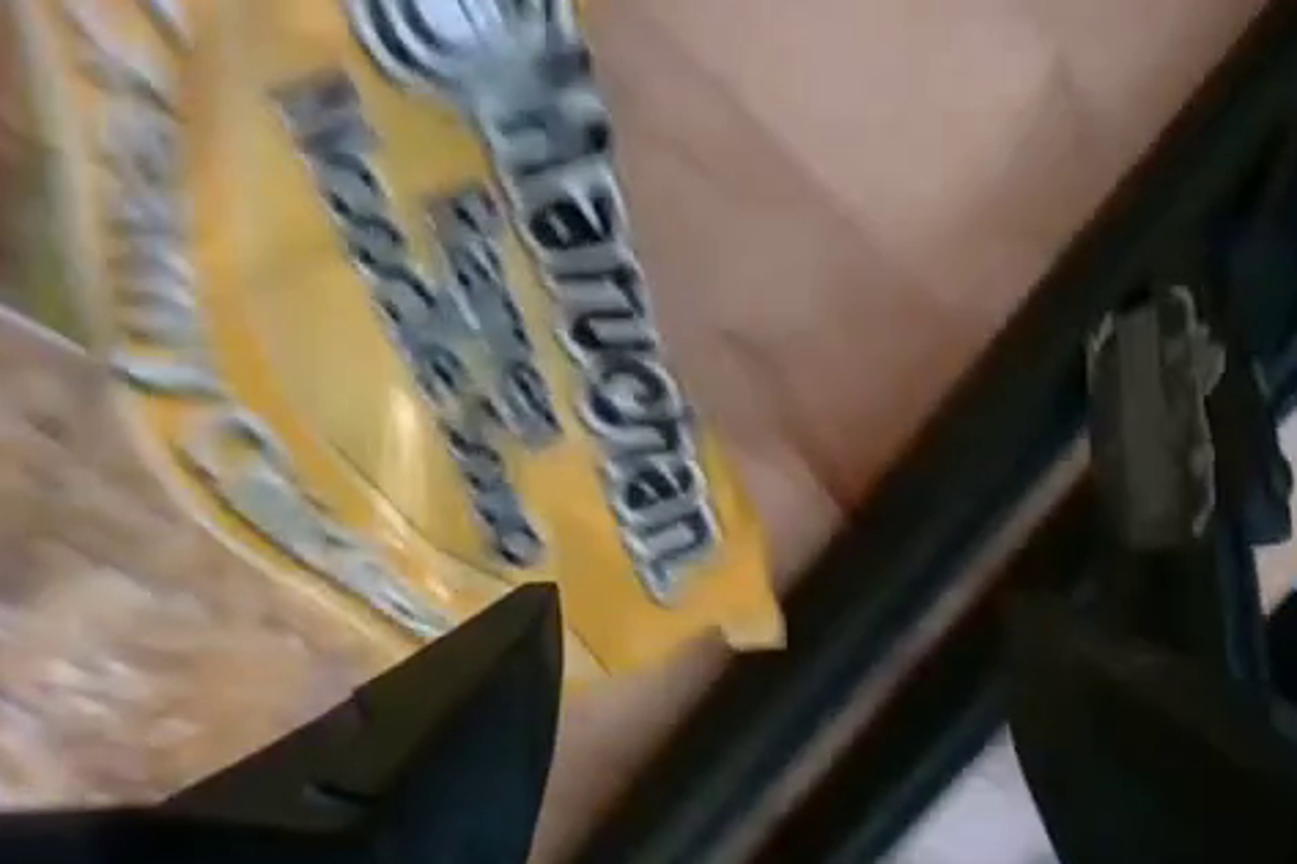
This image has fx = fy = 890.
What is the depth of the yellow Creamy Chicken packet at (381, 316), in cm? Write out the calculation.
Actual span: about 6.2 cm
Edges: (125, 405), (628, 231)
Apparent span = sqrt((628 - 125)^2 + (405 - 231)^2) = 532 px
Depth = focal length * actual span / apparent span = 890 * 6.2 / 532 = 10.4 cm
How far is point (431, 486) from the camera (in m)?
0.118
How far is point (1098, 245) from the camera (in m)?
0.184
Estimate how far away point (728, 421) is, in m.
0.175
